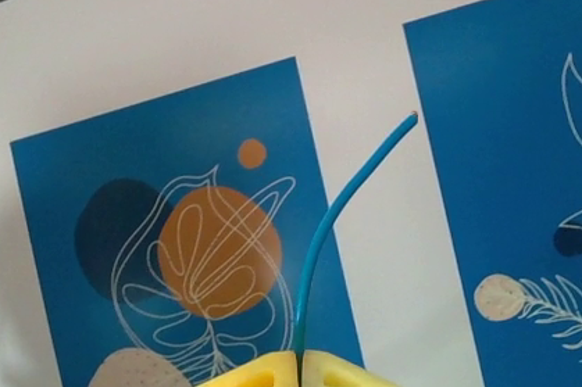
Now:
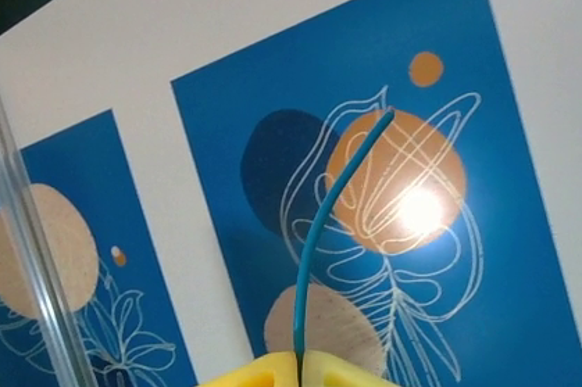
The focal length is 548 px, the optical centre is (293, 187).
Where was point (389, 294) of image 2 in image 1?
[210, 357]
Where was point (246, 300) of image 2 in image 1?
[68, 367]
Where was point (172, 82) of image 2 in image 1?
[12, 143]
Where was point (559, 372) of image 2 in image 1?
out of view
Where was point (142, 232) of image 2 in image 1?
out of view
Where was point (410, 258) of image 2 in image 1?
[231, 323]
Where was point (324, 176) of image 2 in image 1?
[156, 244]
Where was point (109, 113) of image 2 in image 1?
out of view
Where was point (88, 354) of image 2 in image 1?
out of view
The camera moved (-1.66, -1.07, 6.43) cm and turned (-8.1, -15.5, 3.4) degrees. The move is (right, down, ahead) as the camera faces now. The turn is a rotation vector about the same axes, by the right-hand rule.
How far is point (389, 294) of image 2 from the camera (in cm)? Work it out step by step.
Match in image 1: (210, 357)
Lens distortion: small
With the camera's turn undone = (210, 357) rotated by (8.1, 15.5, -3.4) degrees = (367, 275)
Disparity in x = 367 − 389 = -22 px
Pixels from centre = 367 − 293 = 74 px
Depth = (focal length × move right − pixels from centre × move ahead) ÷ disparity = (548 × (-1.66) − 74 × 6.43) ÷ (-22) = (-909.68 − 475.82) ÷ (-22) = -1385.5 ÷ (-22) = 63.0 cm
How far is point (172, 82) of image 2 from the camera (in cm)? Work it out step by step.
Match in image 1: (12, 143)
Lens distortion: small
With the camera's turn undone = (12, 143) rotated by (8.1, 15.5, -3.4) degrees = (173, 83)
Disparity in x = 173 − 172 = 1 px, too small to triangulate
Depth by eye ≈ 73.4 cm
